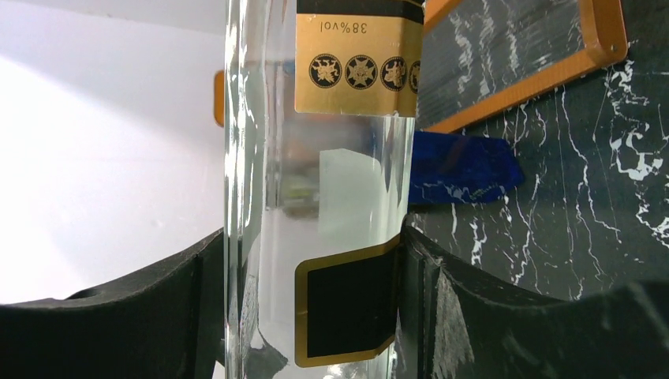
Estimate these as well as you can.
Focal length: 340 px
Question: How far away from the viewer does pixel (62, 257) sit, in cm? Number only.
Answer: 62.0

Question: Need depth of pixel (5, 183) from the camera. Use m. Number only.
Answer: 0.599

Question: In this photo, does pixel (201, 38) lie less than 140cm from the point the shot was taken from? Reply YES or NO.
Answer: YES.

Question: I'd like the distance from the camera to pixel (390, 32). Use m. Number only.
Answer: 0.094

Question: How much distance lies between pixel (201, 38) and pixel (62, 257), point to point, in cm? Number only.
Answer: 52.2

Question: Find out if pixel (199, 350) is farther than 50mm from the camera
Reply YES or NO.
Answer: YES.

